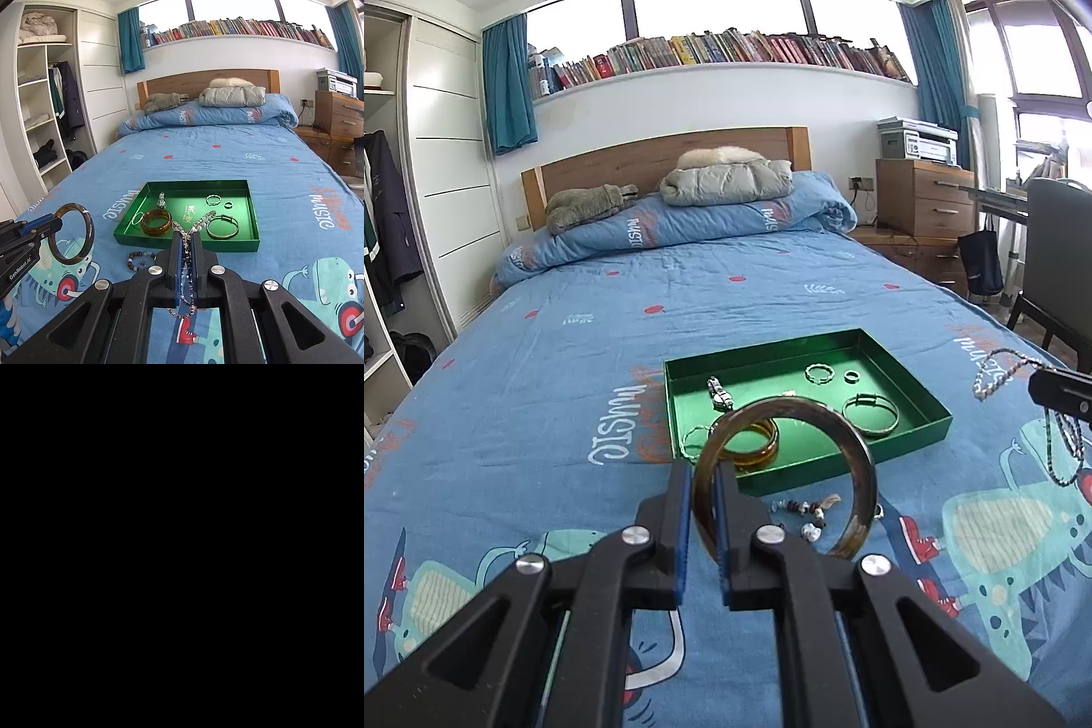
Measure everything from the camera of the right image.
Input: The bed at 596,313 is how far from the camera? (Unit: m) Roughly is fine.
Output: Roughly 0.73 metres.
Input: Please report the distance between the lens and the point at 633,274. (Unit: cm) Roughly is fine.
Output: It's roughly 101 centimetres from the lens.
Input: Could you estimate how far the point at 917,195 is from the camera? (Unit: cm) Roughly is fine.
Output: Somewhere near 144 centimetres.
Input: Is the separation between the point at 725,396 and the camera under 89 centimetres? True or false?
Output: True.
